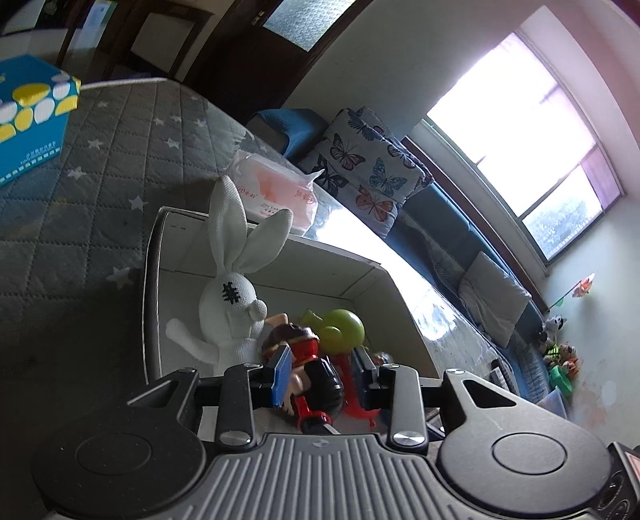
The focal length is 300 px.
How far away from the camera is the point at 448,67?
4.585ft

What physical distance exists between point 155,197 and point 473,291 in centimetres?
196.9

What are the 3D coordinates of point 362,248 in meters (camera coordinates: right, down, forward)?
(0.073, -0.059, 0.532)

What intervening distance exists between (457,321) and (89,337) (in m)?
0.677

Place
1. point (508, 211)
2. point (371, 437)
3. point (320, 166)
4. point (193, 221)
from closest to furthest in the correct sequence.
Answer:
point (371, 437)
point (193, 221)
point (320, 166)
point (508, 211)

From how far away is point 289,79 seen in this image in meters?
1.722

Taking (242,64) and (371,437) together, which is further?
(242,64)

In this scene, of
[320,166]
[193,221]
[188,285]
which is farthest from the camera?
[320,166]

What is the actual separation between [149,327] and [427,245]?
6.181 ft

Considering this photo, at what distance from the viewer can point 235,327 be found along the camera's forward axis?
197 millimetres

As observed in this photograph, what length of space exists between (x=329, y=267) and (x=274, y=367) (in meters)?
0.218

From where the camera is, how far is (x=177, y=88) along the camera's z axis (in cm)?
48.2

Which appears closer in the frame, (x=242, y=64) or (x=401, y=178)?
(x=401, y=178)

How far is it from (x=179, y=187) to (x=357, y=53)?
180.7 centimetres

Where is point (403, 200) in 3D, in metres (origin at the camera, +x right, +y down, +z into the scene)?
(0.461, -0.456, 1.589)

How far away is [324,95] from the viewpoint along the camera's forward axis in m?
1.655

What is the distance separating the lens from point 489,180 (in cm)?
229.4

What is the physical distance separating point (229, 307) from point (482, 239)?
6.735 feet

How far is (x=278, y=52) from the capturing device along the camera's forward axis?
1674mm

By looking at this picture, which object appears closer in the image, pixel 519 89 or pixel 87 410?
pixel 87 410

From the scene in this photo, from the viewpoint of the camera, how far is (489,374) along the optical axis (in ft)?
1.891

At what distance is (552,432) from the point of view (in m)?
0.048

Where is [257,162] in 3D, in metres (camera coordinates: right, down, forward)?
(-0.077, -0.140, 0.326)
